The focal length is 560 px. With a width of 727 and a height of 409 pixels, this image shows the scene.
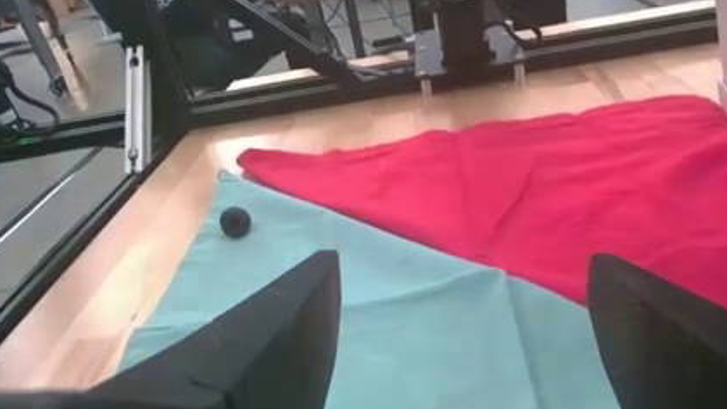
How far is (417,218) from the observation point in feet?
1.304

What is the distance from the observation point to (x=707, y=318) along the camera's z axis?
7.2cm

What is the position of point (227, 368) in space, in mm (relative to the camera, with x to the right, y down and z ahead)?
(-15, 18, 64)

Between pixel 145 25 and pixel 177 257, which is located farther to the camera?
pixel 145 25

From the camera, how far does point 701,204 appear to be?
0.339 m

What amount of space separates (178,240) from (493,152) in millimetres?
266

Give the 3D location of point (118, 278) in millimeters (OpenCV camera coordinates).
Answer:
(-181, 55, 436)

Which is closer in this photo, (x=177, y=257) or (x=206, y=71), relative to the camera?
(x=177, y=257)

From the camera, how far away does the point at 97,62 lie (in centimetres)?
514.2

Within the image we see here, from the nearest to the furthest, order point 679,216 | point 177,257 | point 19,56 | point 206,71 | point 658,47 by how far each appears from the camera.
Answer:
point 679,216 < point 177,257 < point 658,47 < point 206,71 < point 19,56

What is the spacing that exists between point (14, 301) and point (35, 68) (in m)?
5.222

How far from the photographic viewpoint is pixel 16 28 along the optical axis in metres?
5.079

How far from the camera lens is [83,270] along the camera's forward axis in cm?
46.0

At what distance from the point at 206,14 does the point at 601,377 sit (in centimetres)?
60.5

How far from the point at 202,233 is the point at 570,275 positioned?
0.945ft

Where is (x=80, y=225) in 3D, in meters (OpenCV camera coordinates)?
(-0.253, 0.018, 0.530)

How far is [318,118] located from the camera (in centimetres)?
65.4

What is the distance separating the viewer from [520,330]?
283 mm

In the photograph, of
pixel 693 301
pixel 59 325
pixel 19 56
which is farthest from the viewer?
pixel 19 56

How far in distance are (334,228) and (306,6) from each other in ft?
5.550

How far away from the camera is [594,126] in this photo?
1.529ft

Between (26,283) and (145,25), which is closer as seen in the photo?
(26,283)

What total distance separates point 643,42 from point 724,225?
368 millimetres
